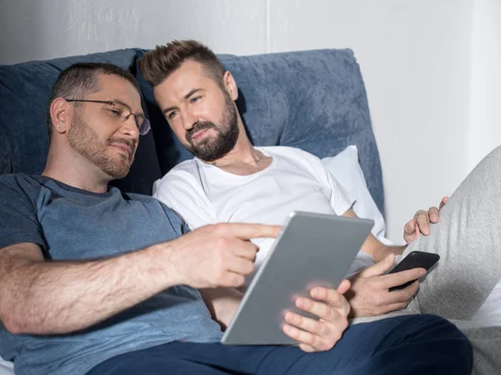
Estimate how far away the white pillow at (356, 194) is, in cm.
234.8
